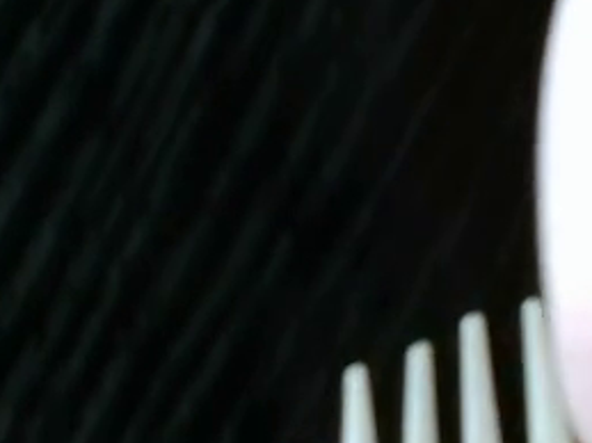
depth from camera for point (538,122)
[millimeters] Approximately 121 mm.
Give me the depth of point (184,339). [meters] Approximately 0.120 m.
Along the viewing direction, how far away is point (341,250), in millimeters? Approximately 120 mm.
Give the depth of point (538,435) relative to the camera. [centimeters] Approximately 12.0 cm.
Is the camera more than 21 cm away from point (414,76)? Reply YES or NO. NO.
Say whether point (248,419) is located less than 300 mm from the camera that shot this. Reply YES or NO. YES.
